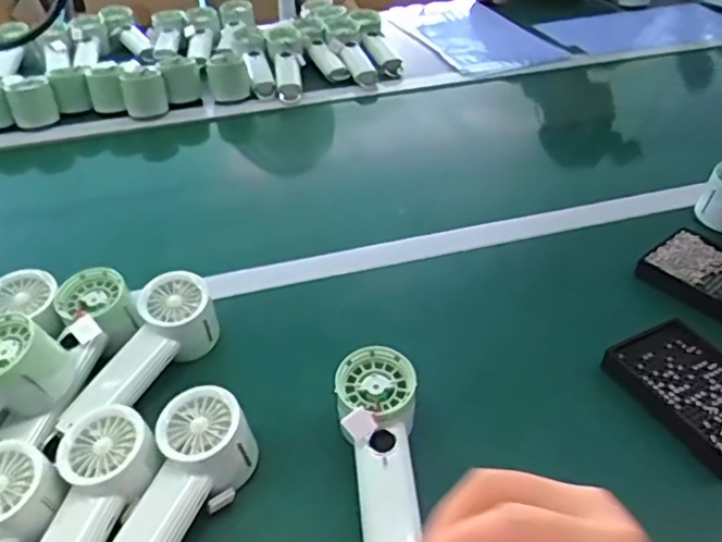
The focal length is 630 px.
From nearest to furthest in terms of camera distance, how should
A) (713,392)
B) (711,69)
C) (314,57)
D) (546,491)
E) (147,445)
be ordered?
(546,491) → (147,445) → (713,392) → (314,57) → (711,69)

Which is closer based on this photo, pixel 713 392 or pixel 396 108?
pixel 713 392

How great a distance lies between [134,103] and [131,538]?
788 mm

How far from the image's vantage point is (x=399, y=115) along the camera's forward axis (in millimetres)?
1246

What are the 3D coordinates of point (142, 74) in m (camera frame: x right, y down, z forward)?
(-0.361, -0.325, 1.050)

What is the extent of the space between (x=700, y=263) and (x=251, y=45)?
2.816 ft

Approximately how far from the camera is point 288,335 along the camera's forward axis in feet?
2.199

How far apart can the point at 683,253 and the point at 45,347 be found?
0.627 m

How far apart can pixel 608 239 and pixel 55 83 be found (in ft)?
2.887

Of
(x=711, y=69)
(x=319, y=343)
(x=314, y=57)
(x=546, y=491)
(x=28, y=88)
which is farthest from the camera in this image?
(x=711, y=69)

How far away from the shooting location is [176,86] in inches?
42.68

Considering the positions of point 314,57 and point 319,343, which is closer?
point 319,343

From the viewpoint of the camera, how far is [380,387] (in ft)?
1.673

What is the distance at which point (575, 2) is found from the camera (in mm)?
1605

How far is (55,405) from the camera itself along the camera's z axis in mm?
519

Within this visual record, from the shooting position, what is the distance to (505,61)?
1256 millimetres

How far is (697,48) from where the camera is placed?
122.8 centimetres

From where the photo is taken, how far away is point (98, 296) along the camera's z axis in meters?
0.608

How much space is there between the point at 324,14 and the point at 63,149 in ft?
1.863

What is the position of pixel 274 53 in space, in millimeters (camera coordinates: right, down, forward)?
(-158, -398, 1161)

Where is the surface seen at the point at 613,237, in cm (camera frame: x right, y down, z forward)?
(29.7, -3.9, 74.0)

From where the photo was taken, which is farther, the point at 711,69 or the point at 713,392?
the point at 711,69

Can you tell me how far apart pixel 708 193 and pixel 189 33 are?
3.326 feet
